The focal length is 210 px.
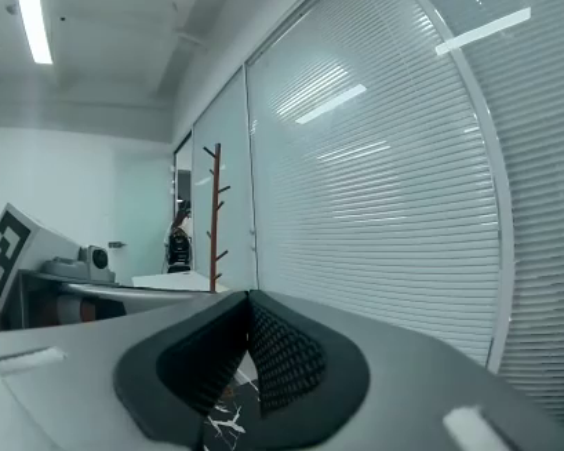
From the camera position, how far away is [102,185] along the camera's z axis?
7.590ft

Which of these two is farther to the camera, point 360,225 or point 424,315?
point 360,225

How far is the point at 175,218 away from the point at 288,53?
2370 mm

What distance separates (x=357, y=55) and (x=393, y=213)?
2.301 feet

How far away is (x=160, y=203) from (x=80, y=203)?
1.192 meters

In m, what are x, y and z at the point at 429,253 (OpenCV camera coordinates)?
(0.496, 0.104, 0.645)

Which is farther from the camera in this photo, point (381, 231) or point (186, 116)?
point (186, 116)

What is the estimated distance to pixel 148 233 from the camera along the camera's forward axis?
272.6 centimetres

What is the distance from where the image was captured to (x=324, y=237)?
0.968 meters

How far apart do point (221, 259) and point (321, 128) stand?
51.99 inches

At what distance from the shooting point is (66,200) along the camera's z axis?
2.009 m

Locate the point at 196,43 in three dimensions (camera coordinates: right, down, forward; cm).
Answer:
(-94.7, -208.5, 172.0)

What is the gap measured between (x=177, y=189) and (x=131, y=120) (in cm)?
137.3

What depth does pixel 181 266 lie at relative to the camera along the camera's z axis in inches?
99.41

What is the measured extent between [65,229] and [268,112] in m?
3.129

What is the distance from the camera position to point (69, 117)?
188.8 cm

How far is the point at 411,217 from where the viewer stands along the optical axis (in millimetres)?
685

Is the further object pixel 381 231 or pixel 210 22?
pixel 210 22

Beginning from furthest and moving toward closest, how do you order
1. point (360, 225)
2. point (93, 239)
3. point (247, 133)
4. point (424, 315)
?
point (93, 239), point (247, 133), point (360, 225), point (424, 315)

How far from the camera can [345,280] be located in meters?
0.892

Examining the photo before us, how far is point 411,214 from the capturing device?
684mm

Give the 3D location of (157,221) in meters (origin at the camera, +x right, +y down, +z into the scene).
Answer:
(-1.856, -0.021, 2.810)

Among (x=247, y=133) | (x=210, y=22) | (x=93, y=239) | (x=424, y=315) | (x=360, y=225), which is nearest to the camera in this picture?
(x=424, y=315)
